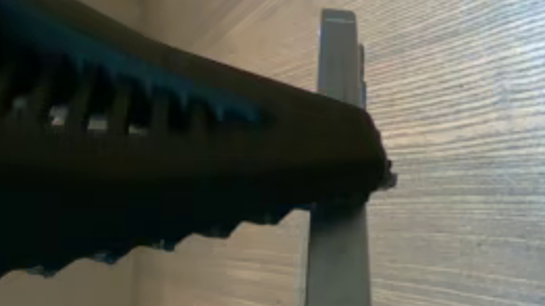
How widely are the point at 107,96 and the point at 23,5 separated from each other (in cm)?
1.6

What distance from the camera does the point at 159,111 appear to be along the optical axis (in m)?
0.090

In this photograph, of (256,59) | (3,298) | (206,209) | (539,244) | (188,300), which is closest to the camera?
(206,209)

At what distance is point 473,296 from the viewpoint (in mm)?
268

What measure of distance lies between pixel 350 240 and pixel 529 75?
18.4 centimetres

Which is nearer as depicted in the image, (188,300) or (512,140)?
(512,140)

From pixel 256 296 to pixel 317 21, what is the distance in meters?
0.198

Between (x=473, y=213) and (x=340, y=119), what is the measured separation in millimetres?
196

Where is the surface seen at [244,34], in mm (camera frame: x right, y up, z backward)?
(-20, 89, -510)

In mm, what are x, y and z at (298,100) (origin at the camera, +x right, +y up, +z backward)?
(4, 7, -93)

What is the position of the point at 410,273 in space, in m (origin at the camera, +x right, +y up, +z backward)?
(0.065, -0.056, -0.308)

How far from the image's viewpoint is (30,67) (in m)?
0.096

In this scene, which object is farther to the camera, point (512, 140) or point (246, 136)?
point (512, 140)

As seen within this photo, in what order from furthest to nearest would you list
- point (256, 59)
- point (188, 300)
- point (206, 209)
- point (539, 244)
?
point (188, 300) → point (256, 59) → point (539, 244) → point (206, 209)

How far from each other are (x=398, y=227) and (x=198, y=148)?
9.93 inches

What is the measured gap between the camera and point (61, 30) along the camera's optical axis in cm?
9.2

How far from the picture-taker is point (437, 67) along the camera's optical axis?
29.4 centimetres

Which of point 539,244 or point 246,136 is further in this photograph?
point 539,244

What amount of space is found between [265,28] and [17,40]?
38.5cm

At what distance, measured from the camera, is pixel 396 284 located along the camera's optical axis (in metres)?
0.319

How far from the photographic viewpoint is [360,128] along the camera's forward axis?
90 millimetres

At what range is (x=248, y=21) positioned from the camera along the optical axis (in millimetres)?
501

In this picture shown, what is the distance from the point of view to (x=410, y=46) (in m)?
0.313
